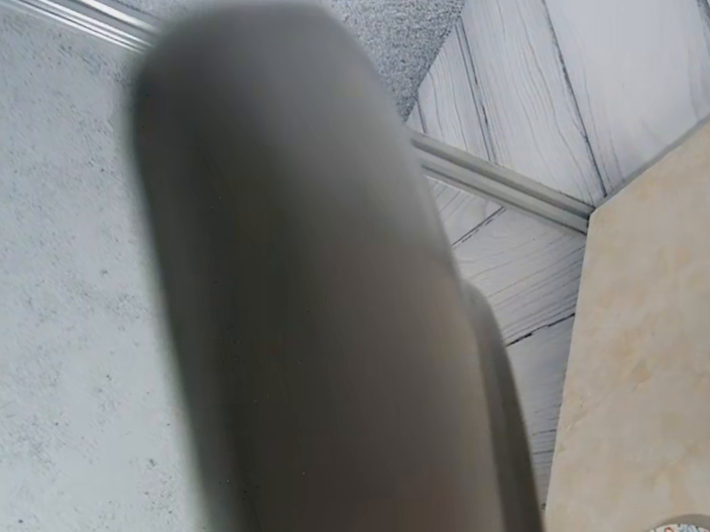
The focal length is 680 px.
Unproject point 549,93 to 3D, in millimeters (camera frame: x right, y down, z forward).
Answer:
(200, -158, 698)

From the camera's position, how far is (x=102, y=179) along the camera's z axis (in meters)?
0.739

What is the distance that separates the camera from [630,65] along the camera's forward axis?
63.4 cm

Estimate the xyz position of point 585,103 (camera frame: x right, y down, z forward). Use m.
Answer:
(0.238, -0.151, 0.696)

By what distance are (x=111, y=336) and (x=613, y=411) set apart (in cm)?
48.9

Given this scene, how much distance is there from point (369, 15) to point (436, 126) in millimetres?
148

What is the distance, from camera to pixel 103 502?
654 millimetres

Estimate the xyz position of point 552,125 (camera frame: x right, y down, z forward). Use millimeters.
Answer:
(216, -137, 738)

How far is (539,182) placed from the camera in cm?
82.3

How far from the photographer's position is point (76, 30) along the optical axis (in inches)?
30.21

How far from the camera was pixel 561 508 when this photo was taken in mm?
663

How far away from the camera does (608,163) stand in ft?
2.479

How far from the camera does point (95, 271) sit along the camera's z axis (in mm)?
713

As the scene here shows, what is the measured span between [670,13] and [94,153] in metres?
0.547

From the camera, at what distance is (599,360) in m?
0.674
